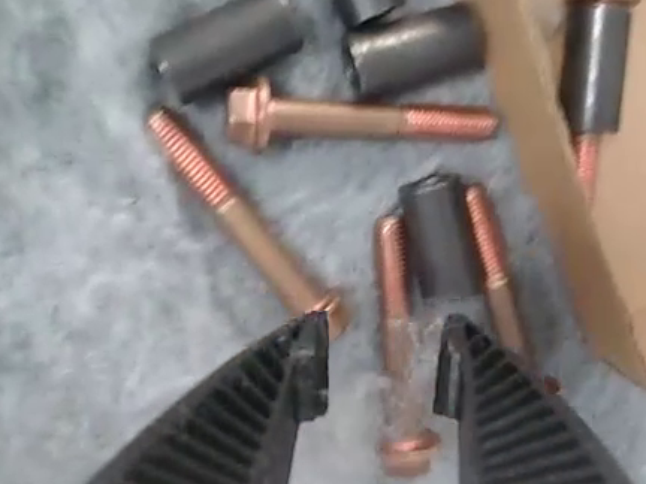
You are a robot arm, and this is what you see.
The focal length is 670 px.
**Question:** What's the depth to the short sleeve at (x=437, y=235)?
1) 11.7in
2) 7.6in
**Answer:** 2)

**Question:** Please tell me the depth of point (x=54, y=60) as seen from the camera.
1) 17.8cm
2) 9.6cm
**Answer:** 1)

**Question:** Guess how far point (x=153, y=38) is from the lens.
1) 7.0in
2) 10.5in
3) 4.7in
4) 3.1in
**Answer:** 1)

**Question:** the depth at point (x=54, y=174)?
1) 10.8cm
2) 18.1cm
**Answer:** 2)

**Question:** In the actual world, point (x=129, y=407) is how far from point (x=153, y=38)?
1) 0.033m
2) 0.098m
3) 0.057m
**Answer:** 2)

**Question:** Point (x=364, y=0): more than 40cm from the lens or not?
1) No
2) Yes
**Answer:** 1)

